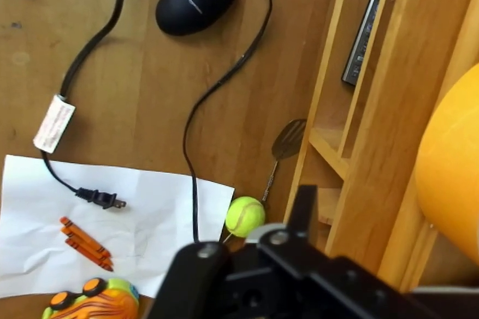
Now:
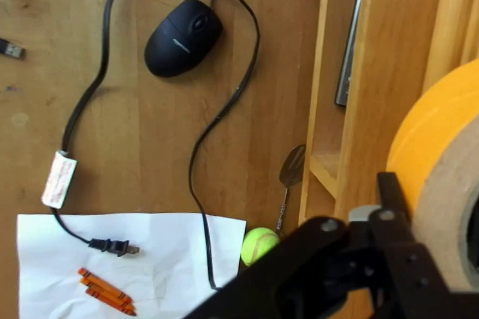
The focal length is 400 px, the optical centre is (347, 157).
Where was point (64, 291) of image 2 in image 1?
[43, 239]
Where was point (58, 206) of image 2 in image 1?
[50, 150]
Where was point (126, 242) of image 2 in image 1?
[114, 195]
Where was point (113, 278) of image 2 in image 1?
[95, 230]
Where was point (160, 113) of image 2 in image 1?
[163, 70]
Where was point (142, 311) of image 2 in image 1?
[119, 267]
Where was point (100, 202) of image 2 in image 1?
[91, 153]
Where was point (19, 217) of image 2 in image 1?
[8, 157]
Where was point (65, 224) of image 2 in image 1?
[54, 170]
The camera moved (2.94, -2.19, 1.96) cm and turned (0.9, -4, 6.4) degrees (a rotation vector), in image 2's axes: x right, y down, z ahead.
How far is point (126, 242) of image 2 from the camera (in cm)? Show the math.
Match in image 1: (114, 195)
Lens distortion: small
Corrected for the turn = (114, 195) rotated by (-0.9, 4, -6.4) degrees = (155, 223)
Disparity in x = 155 − 126 = 29 px
Pixels from centre = 155 − 347 = -192 px
Depth = (focal length × move right − pixels from centre × move ahead) ÷ disparity = (400 × 2.94 − (-192) × 1.96) ÷ 29 = (1176 − (-376.32)) ÷ 29 = 1552.32 ÷ 29 = 53.5 cm
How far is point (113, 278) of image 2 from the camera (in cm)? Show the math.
Match in image 1: (95, 230)
Lens distortion: small
Corrected for the turn = (95, 230) rotated by (-0.9, 4, -6.4) degrees = (141, 259)
Disparity in x = 141 − 113 = 28 px
Pixels from centre = 141 − 347 = -206 px
Depth = (focal length × move right − pixels from centre × move ahead) ÷ disparity = (400 × 2.94 − (-206) × 1.96) ÷ 28 = (1176 − (-403.76)) ÷ 28 = 1579.76 ÷ 28 = 56.4 cm
